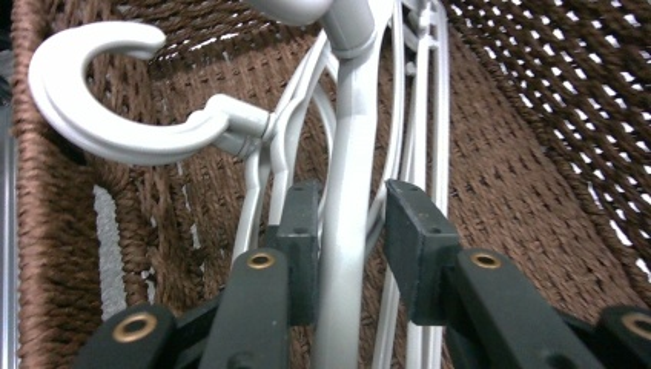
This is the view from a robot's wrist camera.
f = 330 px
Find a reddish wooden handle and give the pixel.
not in frame

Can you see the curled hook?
yes

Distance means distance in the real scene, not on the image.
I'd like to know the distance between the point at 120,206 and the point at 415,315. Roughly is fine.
approx. 13 centimetres

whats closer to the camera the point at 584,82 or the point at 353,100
the point at 353,100

